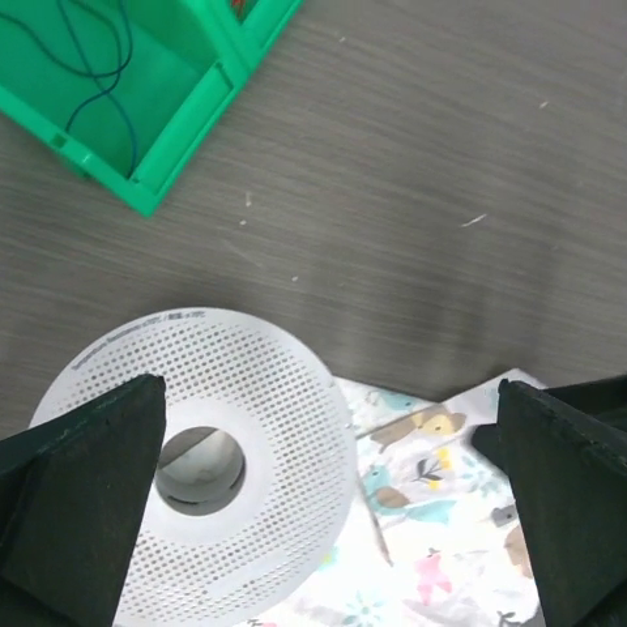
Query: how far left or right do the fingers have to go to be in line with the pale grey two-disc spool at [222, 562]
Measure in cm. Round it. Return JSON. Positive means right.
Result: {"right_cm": -7}
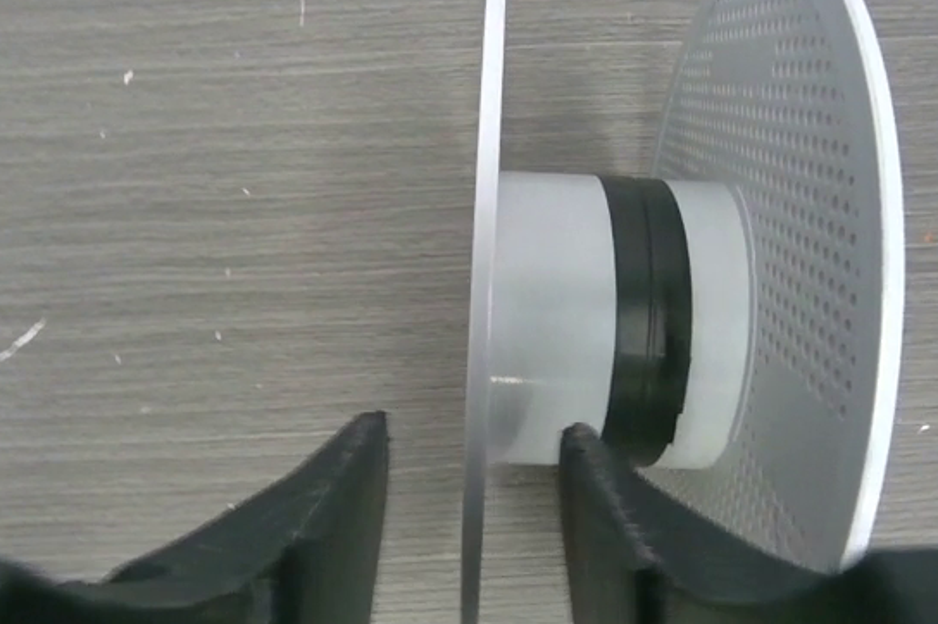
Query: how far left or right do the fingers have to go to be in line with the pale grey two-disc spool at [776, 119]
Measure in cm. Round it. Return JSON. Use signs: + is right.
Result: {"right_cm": 7}
